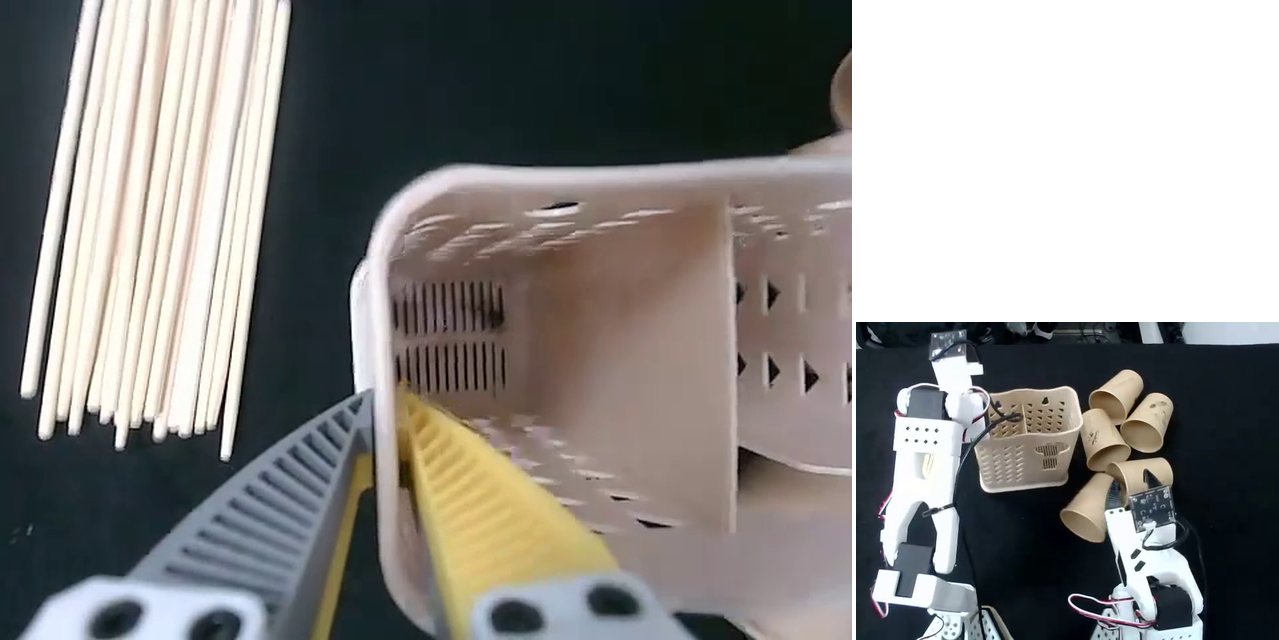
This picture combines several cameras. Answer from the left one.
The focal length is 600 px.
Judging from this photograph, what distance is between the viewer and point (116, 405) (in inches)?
10.10

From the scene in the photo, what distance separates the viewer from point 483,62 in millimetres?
259

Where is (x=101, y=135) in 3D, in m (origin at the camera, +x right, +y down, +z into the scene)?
(-0.128, -0.073, 0.251)

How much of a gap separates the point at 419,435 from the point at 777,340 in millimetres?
157

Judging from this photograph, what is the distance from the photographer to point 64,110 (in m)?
0.249

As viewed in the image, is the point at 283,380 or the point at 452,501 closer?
the point at 452,501

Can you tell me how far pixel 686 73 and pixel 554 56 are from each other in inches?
2.31

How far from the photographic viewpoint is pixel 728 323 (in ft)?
0.471

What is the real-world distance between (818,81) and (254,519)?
0.992 ft

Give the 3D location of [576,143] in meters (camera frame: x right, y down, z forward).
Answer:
(0.071, -0.073, 0.264)

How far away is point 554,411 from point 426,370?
0.167 ft

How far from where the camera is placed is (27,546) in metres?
0.260

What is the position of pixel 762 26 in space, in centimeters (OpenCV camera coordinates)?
(15.4, -12.5, 26.5)

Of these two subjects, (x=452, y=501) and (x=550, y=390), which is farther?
(x=550, y=390)

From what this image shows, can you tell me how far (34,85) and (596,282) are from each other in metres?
0.236

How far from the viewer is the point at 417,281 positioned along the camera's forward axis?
23.0 centimetres

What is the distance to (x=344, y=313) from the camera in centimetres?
26.1

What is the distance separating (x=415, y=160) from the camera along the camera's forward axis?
0.852 feet

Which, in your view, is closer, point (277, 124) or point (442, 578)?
point (442, 578)

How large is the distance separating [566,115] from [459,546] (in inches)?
8.70

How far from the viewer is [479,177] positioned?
111 millimetres
